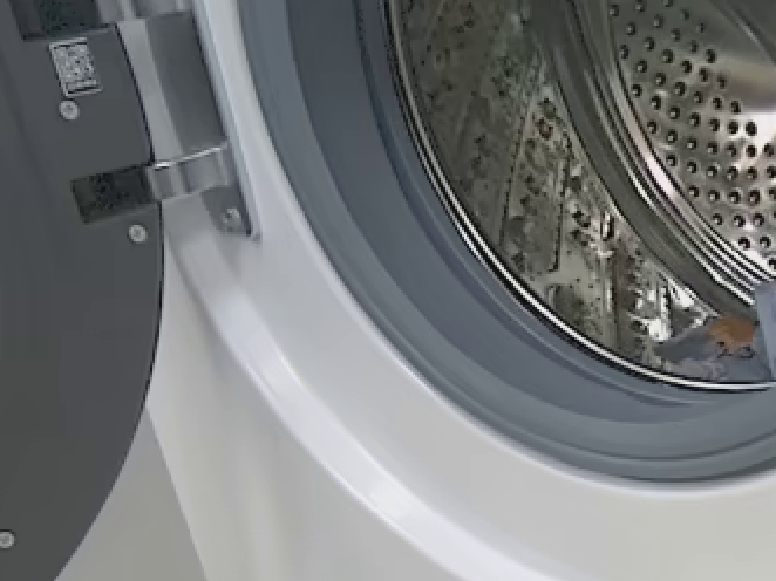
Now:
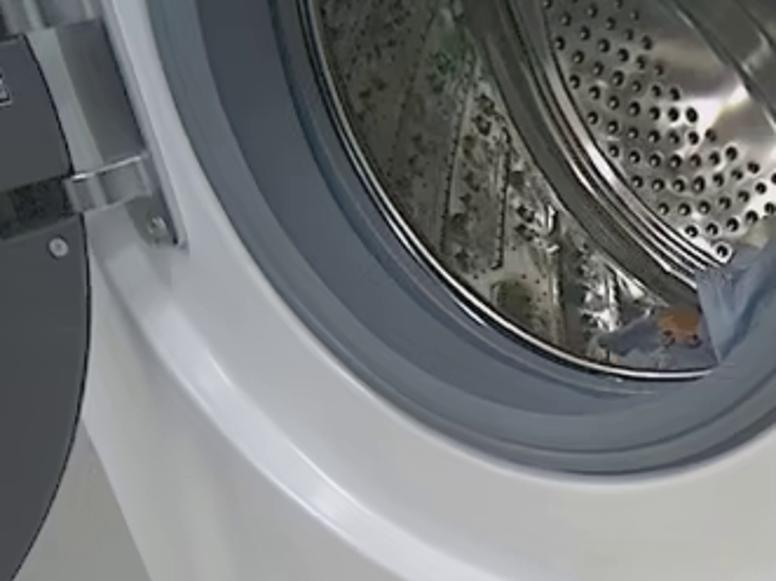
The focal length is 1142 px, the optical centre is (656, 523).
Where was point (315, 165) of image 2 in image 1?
[388, 163]
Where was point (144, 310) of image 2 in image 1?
[214, 299]
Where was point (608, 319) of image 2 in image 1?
[658, 327]
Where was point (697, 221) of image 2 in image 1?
[750, 233]
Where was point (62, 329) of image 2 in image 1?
[136, 313]
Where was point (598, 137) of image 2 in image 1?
[657, 146]
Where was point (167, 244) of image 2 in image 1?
[240, 235]
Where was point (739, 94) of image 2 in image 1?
out of view
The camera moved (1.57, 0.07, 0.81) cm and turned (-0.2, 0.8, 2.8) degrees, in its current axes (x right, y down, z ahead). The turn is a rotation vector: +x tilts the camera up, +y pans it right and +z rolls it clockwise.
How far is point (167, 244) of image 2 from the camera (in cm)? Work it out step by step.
Match in image 1: (240, 235)
Lens distortion: small
Without the rotation = (240, 235) rotated by (0.2, -0.8, -2.8) degrees = (208, 250)
Parallax in x = 208 - 167 = 41 px
Pixels from centre = 208 - 656 = -448 px
Depth = (focal length * move right - pixels from centre * move ahead) / parallax = (1142 * 1.57 - (-448) * 0.81) / 41 = (1792.94 - (-362.88)) / 41 = 2155.82 / 41 = 52.6 cm
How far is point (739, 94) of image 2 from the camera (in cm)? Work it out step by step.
Match in image 1: out of view, so can't triangulate
Depth ≈ 65.7 cm
